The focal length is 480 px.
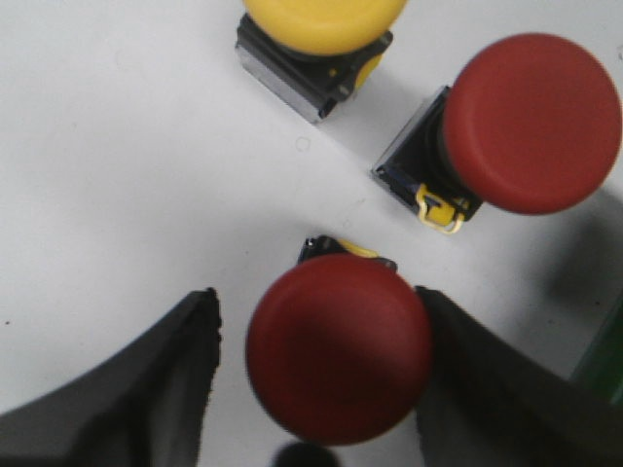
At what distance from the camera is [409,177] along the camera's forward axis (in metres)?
0.142

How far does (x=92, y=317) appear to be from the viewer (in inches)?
6.49

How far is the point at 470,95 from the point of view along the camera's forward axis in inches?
3.93

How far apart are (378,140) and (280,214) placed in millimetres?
45

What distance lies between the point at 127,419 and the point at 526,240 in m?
0.154

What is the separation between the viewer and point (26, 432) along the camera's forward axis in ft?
0.200

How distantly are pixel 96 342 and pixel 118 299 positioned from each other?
16mm

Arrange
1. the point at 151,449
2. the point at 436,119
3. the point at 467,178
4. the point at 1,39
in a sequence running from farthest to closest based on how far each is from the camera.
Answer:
the point at 1,39, the point at 436,119, the point at 467,178, the point at 151,449

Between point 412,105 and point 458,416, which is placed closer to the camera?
point 458,416

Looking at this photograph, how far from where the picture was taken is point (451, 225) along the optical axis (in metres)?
0.164

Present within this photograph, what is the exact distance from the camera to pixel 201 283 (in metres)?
0.168

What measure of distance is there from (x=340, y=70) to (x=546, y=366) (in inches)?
5.19

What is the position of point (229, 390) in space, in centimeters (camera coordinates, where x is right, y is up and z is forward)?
(-2.9, -6.3, 16.8)

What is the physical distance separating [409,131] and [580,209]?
0.260ft

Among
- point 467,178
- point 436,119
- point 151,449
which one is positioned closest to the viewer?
point 151,449

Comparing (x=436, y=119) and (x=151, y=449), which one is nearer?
(x=151, y=449)

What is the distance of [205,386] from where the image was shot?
0.364 ft

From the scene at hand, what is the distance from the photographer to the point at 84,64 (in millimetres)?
166

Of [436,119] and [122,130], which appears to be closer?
[436,119]

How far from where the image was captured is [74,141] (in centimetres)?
16.6

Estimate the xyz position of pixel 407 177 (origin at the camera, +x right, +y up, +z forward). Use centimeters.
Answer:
(2.8, 1.0, 14.2)

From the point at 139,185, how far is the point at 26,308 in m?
0.056

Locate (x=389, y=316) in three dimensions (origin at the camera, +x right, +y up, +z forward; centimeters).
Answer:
(1.6, -2.2, 9.9)
